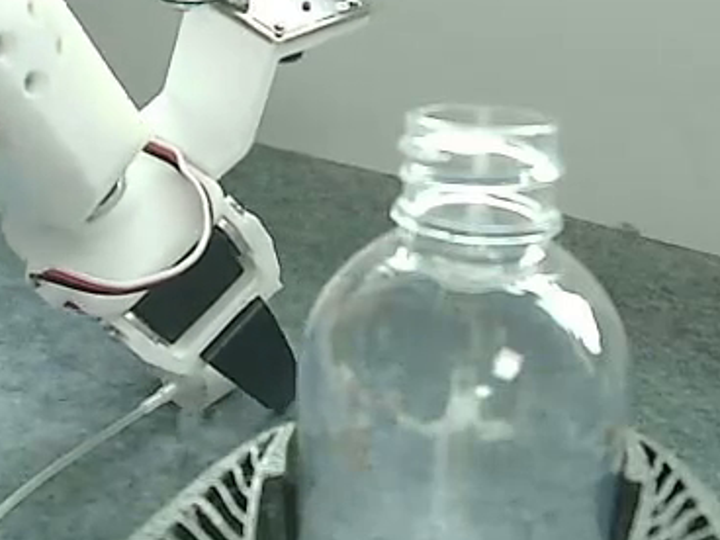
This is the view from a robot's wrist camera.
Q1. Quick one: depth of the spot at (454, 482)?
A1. 12.5 centimeters

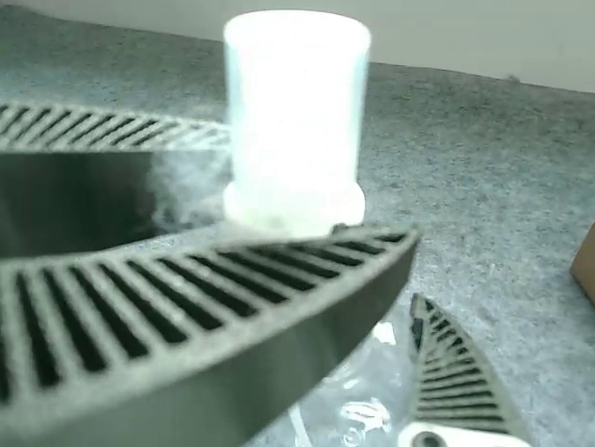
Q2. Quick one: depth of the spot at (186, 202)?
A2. 8.5 centimeters

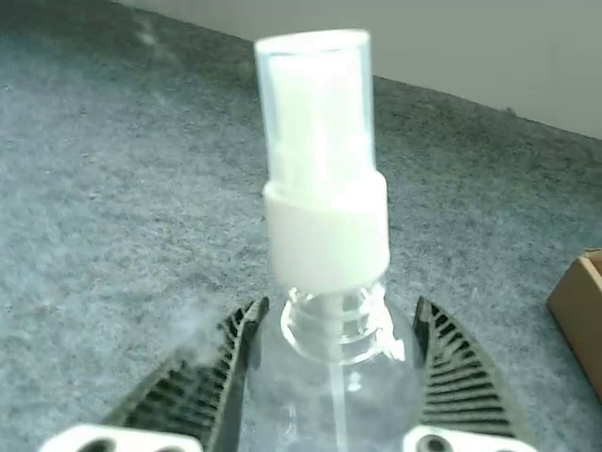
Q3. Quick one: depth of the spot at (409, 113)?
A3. 39.6 centimeters

